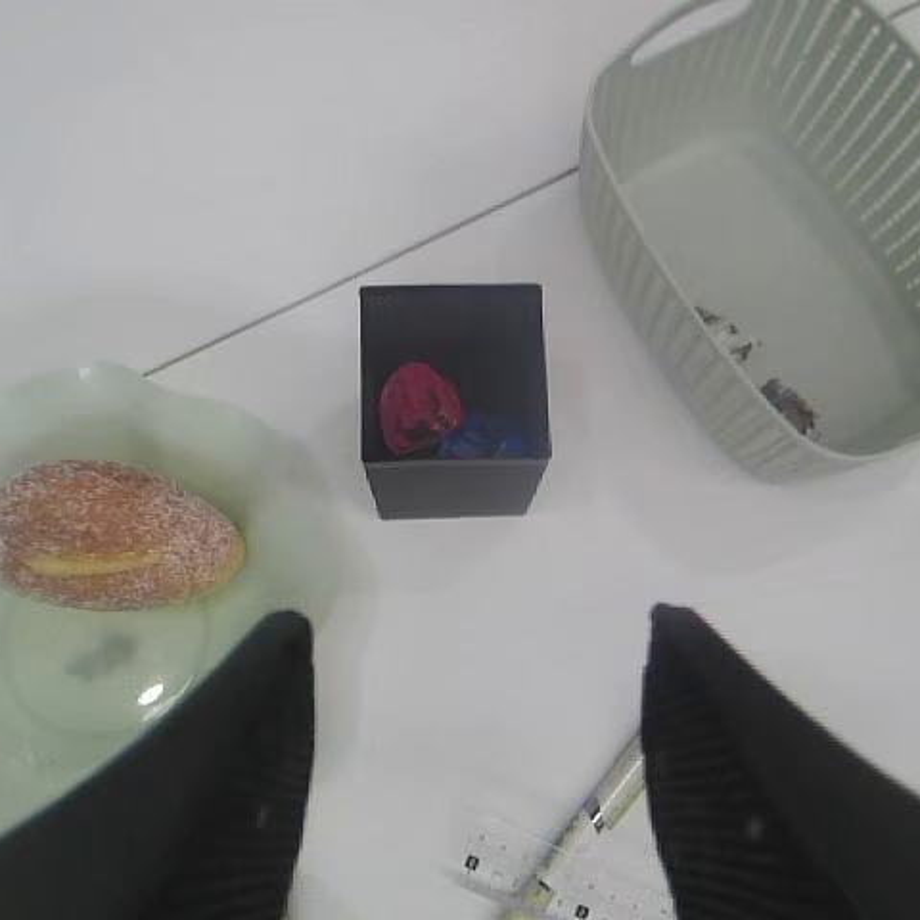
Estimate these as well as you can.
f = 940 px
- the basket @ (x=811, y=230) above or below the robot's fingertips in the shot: above
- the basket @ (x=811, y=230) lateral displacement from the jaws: 17.8 centimetres to the right
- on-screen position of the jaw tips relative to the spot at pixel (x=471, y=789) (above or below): above
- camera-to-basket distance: 49.3 centimetres
